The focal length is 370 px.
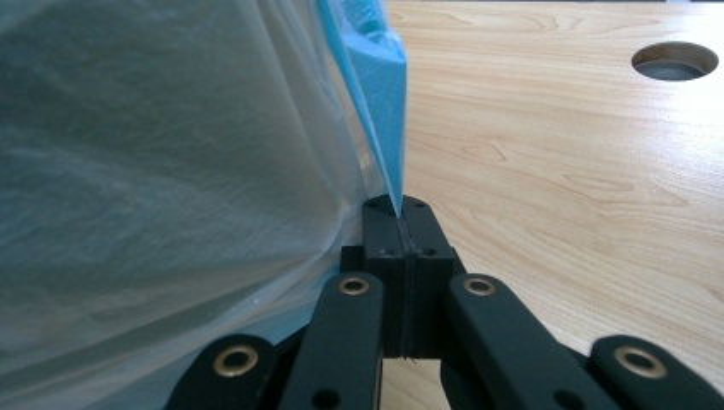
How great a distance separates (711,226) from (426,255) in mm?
197

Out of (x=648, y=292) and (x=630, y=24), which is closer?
(x=648, y=292)

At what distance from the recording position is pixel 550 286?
191 millimetres

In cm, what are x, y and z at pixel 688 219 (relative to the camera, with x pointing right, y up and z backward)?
(17.2, -0.8, -19.4)

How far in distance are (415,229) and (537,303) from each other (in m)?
0.13

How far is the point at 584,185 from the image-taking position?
0.730 ft

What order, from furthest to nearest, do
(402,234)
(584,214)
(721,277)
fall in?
(584,214), (721,277), (402,234)

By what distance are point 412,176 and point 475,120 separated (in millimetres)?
70

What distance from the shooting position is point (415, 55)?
36.1 cm

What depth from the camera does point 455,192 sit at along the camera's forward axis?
0.805 feet

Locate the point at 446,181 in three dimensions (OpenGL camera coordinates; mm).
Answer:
(58, 15, -253)

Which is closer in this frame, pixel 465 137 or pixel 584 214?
pixel 584 214

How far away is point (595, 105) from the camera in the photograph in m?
0.26

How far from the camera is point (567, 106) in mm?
267

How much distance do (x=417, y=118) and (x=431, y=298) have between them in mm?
241

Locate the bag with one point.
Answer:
[171, 154]

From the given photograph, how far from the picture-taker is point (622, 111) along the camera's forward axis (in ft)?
0.82

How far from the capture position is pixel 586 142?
0.24m
